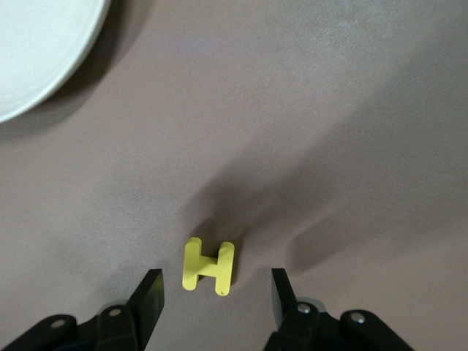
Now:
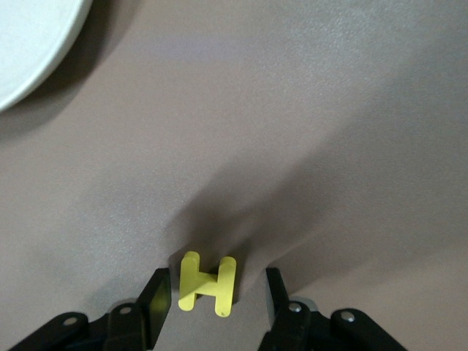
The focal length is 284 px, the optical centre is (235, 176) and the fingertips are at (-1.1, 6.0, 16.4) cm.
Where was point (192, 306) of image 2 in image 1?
[195, 286]
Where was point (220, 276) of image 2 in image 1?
[220, 259]
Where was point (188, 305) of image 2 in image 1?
[191, 285]
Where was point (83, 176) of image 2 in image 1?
[96, 169]
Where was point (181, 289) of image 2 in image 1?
[185, 270]
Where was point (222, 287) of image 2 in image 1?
[222, 269]
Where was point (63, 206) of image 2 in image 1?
[78, 196]
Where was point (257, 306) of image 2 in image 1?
[254, 287]
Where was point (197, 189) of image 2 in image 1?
[199, 181]
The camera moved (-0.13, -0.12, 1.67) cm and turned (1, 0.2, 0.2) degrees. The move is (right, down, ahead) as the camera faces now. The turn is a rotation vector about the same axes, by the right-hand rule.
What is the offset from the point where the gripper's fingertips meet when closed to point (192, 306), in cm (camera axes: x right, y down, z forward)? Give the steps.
In image 1: (195, 286)
Lens distortion: small
Without the rotation = (195, 286) rotated by (-1, -0.2, -0.2) degrees = (194, 292)
Parallax in y = 292 - 306 = -14 px
Pixels from centre = 292 - 176 = 116 px
Depth = (focal length × move down - pixels from centre × move ahead) / parallax = (284 × (-0.12) - 116 × 1.67) / (-14) = (-34.08 - 193.72) / (-14) = -227.8 / (-14) = 16.3 cm
Right of the camera = (x - centre x) × depth / focal length = (192 - 235) × 16.3 / 284 = -2.5 cm
Down from the camera = (y - centre y) × depth / focal length = (306 - 176) × 16.3 / 284 = 7.5 cm
From the fingertips = (right, down, depth) - fingertips = (-2.5, 7.5, 16.3) - (-1.1, 6.0, 16.4) = (-1.4, 1.5, -0.1) cm
Would closing now pinch that exact spot? maybe
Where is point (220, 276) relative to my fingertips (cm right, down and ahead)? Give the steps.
In image 1: (220, 259)
Lens distortion: small
Without the rotation = (220, 259) rotated by (-1, -0.2, -0.2) degrees = (219, 264)
Parallax in y = 264 - 276 = -12 px
Pixels from centre = 264 - 176 = 88 px
Depth = (focal length × move down - pixels from centre × move ahead) / parallax = (284 × (-0.12) - 88 × 1.67) / (-12) = (-34.08 - 146.96) / (-12) = -181.04 / (-12) = 15.1 cm
Right of the camera = (x - centre x) × depth / focal length = (220 - 235) × 15.1 / 284 = -0.8 cm
Down from the camera = (y - centre y) × depth / focal length = (276 - 176) × 15.1 / 284 = 5.3 cm
From the fingertips = (right, down, depth) - fingertips = (-0.8, 5.3, 15.1) - (-1.1, 6.0, 16.4) = (0.3, -0.7, -1.3) cm
Would closing now pinch that exact spot? yes
